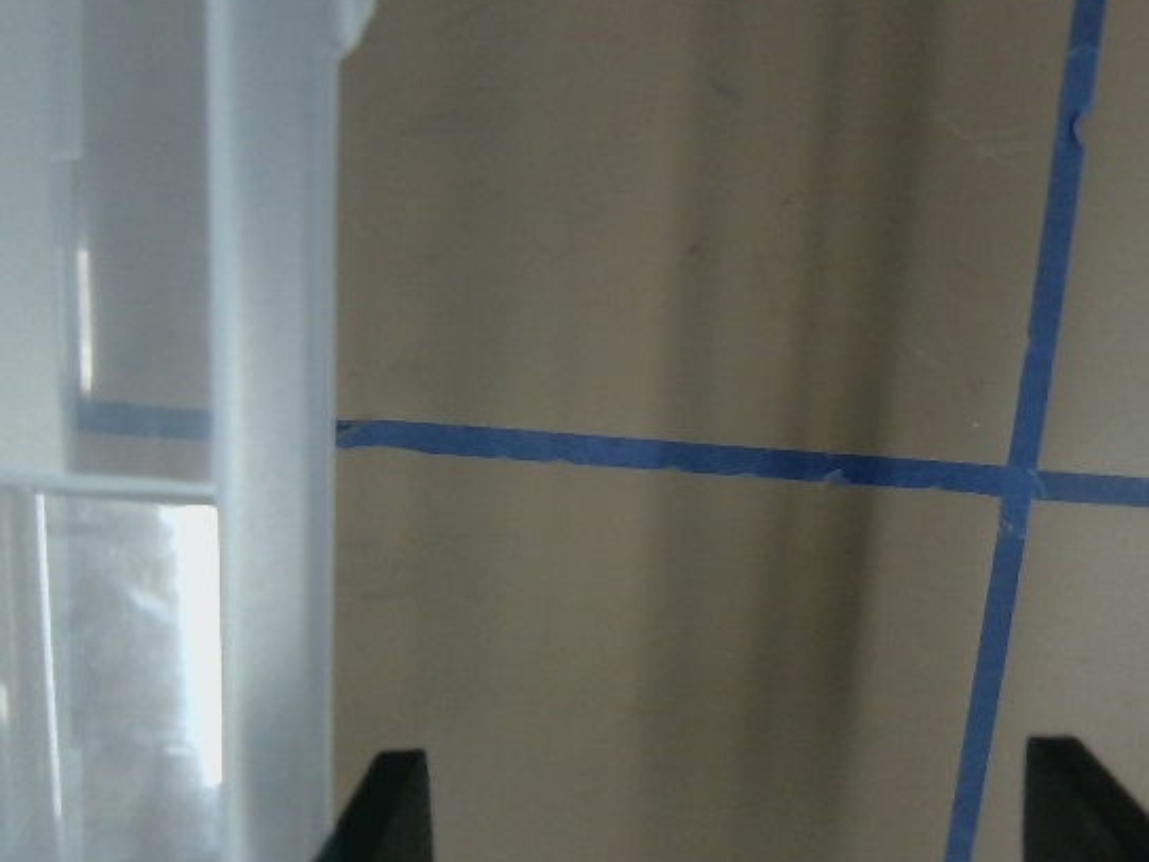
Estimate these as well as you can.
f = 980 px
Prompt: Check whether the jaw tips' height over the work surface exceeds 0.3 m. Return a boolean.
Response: False

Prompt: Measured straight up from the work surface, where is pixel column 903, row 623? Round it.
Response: It's 0.00 m up.

